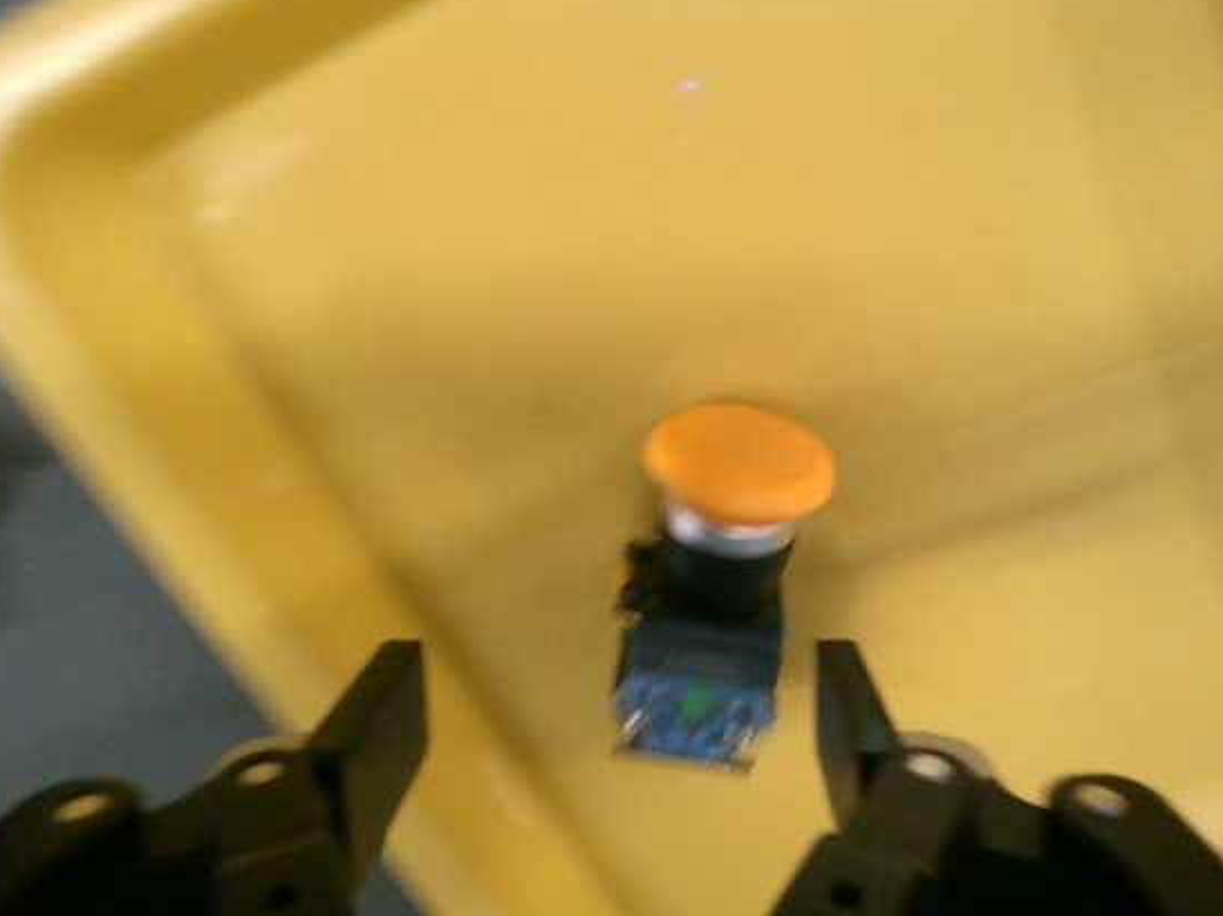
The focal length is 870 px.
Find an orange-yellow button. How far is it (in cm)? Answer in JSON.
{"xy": [738, 462], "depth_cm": 16.9}
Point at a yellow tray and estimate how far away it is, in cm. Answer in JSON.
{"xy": [440, 164], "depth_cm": 17.9}
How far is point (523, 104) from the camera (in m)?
0.174
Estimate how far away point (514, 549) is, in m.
0.212
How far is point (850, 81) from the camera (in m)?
0.171
